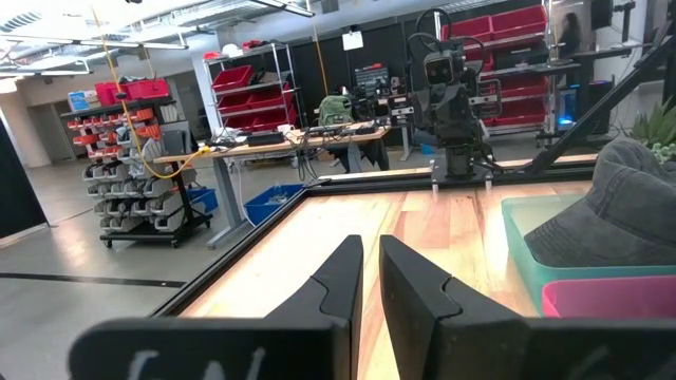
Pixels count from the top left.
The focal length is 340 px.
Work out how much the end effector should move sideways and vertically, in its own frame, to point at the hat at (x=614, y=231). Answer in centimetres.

right 26.1 cm, down 9.5 cm

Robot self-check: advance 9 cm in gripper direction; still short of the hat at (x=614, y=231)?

yes

